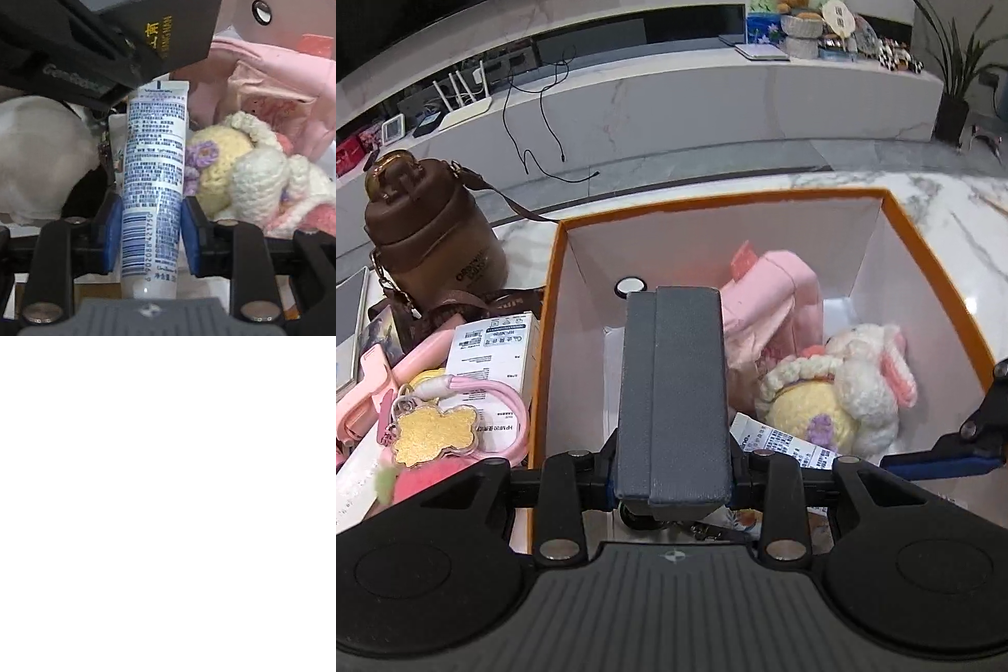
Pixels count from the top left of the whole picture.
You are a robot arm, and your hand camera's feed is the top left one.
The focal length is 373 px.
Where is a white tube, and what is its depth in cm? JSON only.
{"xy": [153, 178], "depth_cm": 13.7}
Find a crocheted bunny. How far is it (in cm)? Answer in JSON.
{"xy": [263, 173], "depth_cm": 17.4}
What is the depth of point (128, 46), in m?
0.150
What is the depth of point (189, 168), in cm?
19.3
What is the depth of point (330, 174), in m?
0.263
